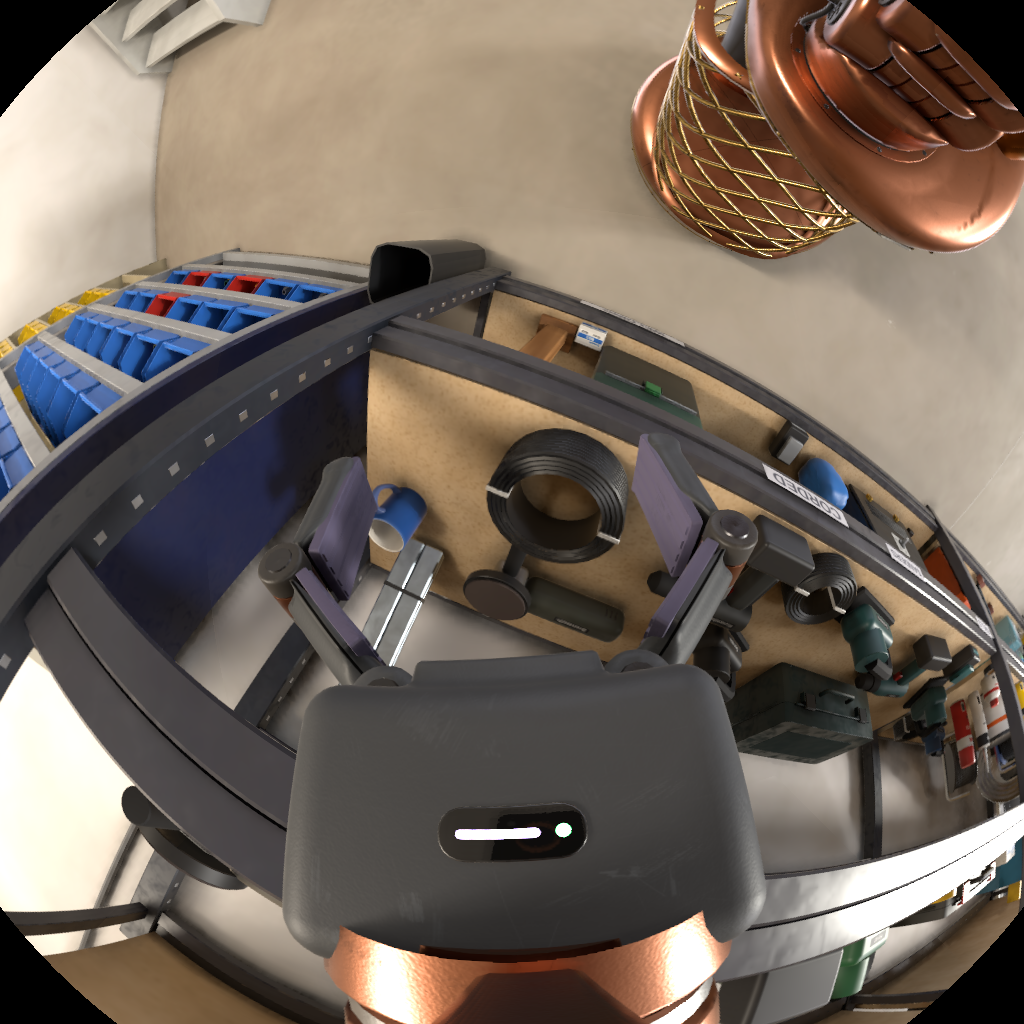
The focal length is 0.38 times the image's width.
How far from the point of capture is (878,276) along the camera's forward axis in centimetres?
59.8

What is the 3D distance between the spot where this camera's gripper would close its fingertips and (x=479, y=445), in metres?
0.462

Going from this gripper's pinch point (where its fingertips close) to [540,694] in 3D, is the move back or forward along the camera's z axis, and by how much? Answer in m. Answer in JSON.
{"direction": "back", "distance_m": 0.082}

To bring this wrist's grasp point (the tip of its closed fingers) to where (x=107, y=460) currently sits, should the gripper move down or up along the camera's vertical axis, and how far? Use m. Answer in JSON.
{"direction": "up", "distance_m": 0.033}

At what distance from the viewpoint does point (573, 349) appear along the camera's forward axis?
97.5 cm

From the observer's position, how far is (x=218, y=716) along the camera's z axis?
149 millimetres

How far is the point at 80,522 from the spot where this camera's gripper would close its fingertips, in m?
0.351

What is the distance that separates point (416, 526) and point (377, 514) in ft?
0.252

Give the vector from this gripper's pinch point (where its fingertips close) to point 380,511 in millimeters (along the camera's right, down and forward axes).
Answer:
(-218, 14, 498)

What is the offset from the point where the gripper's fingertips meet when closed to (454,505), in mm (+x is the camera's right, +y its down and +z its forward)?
(-99, 3, 553)

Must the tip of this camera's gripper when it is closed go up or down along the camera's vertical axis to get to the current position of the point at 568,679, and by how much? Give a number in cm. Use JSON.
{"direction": "down", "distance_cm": 4.1}

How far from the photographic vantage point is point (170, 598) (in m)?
0.561

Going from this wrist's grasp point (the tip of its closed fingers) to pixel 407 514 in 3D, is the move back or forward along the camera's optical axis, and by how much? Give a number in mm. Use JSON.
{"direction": "forward", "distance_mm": 520}

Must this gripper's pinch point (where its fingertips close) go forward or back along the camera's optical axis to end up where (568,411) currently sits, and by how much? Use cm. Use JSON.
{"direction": "forward", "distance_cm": 37.1}

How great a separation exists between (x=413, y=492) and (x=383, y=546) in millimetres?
112

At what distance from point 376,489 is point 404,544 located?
0.105 meters

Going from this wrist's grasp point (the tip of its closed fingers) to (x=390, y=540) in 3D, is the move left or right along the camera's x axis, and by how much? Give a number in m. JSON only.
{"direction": "left", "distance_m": 0.219}

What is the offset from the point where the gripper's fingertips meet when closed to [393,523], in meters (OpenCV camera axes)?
(-0.193, 0.034, 0.492)

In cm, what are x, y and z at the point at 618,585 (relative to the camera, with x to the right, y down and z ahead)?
(19.6, 13.5, 69.1)

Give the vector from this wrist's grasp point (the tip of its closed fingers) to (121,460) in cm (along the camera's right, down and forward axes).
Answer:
(-35.6, -3.3, 9.2)
